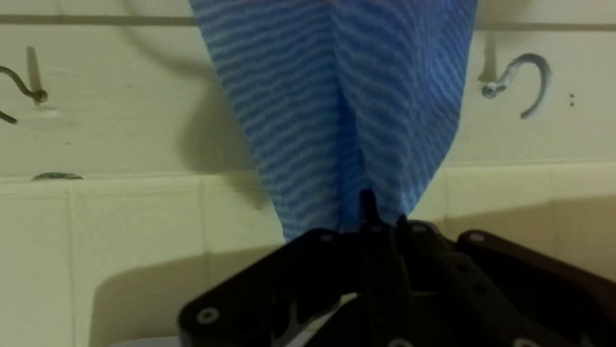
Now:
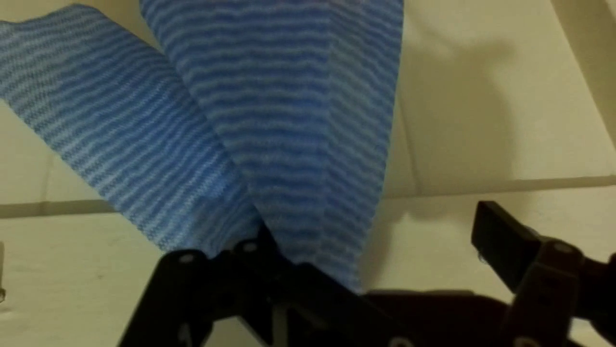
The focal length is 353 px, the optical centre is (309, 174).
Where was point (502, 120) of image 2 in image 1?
out of view
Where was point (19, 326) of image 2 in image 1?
[65, 123]
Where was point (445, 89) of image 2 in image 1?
out of view
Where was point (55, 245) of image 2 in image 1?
[83, 53]
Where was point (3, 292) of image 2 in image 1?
[44, 93]
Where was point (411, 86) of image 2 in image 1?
out of view
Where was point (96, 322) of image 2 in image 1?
[132, 125]
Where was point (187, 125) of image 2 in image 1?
out of view
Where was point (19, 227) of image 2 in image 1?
[46, 33]
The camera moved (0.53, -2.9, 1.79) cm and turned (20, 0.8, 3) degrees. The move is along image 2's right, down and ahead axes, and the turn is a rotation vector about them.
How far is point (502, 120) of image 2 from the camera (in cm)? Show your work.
In image 1: out of view, so can't triangulate
Estimated depth ≈ 28.8 cm
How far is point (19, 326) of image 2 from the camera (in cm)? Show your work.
In image 1: (65, 123)
Lens distortion: small
Corrected for the turn = (65, 123) rotated by (-20, -0.8, -3) degrees = (54, 261)
Shift in y = 261 - 326 = -65 px
Pixels from centre = 261 - 174 = 87 px
Depth = (focal length * move down - pixels from centre * move ahead) / shift = (353 * (-2.9) - 87 * 1.79) / (-65) = (-1023.7 - 155.73) / (-65) = -1179.43 / (-65) = 18.1 cm
